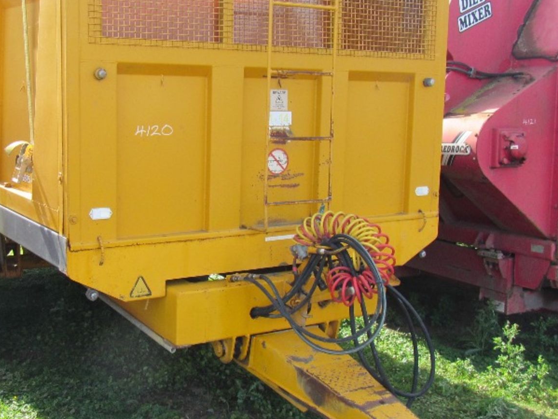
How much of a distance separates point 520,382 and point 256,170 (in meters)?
2.60

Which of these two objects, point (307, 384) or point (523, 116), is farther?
point (523, 116)

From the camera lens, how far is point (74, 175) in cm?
289

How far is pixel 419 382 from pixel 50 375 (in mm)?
2420

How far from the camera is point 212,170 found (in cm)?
326

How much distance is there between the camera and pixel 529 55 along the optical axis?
18.1ft

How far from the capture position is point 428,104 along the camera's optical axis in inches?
154

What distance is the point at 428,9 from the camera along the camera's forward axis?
3861 millimetres

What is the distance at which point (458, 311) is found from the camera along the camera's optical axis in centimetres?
650

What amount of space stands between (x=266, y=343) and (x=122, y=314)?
2.63ft

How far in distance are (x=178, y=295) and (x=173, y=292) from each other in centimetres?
4

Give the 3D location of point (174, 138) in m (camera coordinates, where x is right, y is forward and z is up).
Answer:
(-0.46, 3.17, 0.31)

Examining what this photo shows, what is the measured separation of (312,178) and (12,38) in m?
1.66

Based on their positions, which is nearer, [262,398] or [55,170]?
[55,170]

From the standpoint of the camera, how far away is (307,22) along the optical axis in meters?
3.47

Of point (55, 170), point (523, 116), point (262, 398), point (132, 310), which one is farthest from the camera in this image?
point (523, 116)

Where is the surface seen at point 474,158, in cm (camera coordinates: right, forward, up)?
(130, 500, 34)

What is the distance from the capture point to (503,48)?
5.67 metres

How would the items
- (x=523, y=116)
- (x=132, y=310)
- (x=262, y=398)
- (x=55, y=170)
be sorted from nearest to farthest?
1. (x=55, y=170)
2. (x=132, y=310)
3. (x=262, y=398)
4. (x=523, y=116)

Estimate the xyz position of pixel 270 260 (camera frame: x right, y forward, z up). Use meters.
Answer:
(-0.04, 3.52, -0.25)

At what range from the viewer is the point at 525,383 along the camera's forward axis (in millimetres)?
4882

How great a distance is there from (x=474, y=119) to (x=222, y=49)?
2.51 metres

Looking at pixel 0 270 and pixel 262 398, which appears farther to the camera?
pixel 0 270
